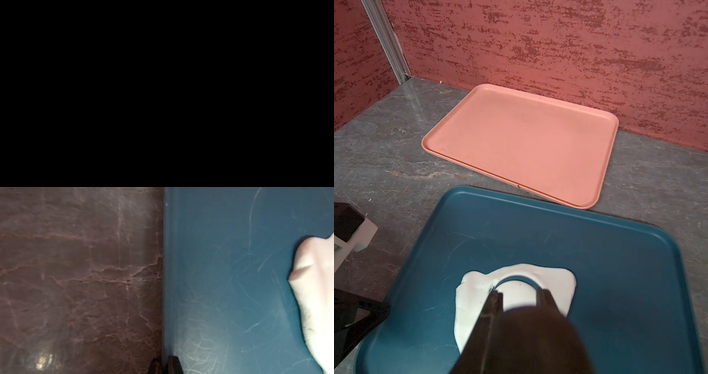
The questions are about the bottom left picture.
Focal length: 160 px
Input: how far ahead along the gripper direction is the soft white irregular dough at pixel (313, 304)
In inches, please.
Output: Approx. 1.0 in.
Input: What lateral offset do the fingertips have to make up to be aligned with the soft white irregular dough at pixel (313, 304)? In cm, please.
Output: Something like 9.7 cm right.
